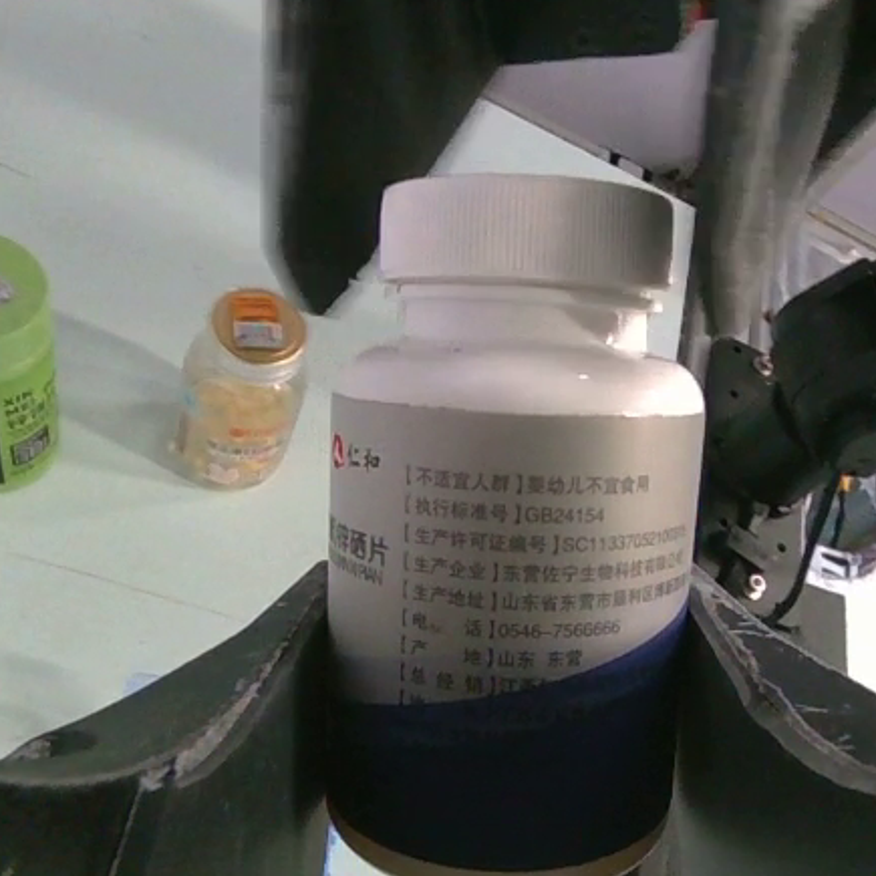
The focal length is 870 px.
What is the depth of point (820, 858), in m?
0.072
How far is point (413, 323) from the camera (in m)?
0.108
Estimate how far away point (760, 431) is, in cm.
48.8
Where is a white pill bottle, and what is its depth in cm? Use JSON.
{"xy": [510, 490], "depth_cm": 10.0}
